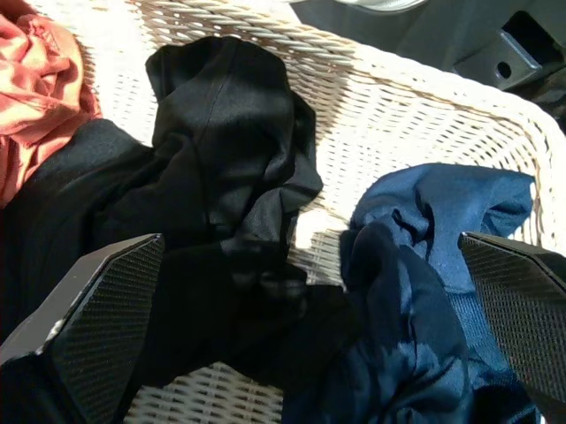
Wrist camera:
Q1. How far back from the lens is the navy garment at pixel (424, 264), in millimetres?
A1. 182 millimetres

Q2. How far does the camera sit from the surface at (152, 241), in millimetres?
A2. 100 millimetres

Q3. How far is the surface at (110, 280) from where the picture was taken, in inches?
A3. 3.1 inches

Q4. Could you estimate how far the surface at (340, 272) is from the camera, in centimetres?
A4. 20.9 centimetres

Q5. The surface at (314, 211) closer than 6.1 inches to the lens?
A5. no

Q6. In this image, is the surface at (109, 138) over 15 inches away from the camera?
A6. no

